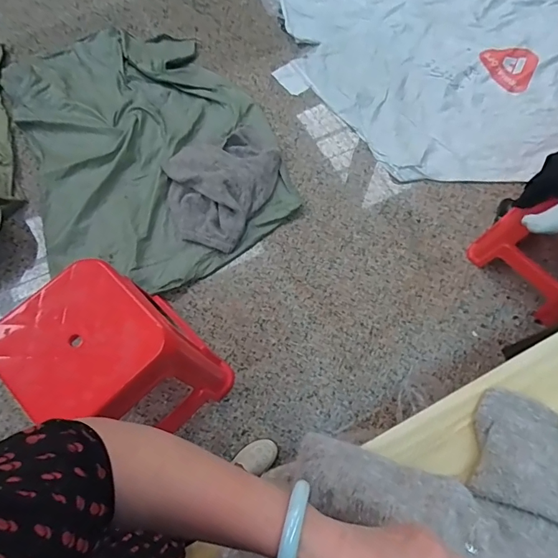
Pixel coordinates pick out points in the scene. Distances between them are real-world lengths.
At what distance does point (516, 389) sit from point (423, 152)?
1.21 meters

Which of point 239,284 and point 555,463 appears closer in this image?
point 555,463

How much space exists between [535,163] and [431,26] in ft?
2.55

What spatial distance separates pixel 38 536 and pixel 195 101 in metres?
1.72

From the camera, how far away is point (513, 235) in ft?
4.28

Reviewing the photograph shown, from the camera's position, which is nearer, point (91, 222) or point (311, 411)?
point (311, 411)

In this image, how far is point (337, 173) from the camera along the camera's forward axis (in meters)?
1.61

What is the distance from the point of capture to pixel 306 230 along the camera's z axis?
1513 millimetres

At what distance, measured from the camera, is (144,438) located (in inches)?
12.64

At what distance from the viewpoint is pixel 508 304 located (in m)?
1.42

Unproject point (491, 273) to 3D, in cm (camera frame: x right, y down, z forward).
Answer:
(72.6, -1.8, 146.1)

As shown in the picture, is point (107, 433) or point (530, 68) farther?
point (530, 68)

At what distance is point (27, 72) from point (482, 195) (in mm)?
1853

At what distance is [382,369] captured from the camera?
1340 millimetres

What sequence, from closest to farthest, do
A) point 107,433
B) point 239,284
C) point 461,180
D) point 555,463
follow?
point 107,433, point 555,463, point 239,284, point 461,180

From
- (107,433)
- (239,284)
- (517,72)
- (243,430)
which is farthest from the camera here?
(517,72)

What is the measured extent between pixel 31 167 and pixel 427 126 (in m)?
1.50

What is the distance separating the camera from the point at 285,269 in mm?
1462

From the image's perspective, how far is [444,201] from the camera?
5.103 feet

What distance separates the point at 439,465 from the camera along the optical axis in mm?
590

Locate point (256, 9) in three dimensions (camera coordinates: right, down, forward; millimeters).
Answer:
(-98, -1200, 1901)

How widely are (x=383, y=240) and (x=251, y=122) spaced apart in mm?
687

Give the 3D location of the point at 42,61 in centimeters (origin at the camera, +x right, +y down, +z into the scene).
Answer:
(-99.2, -91.1, 179.0)
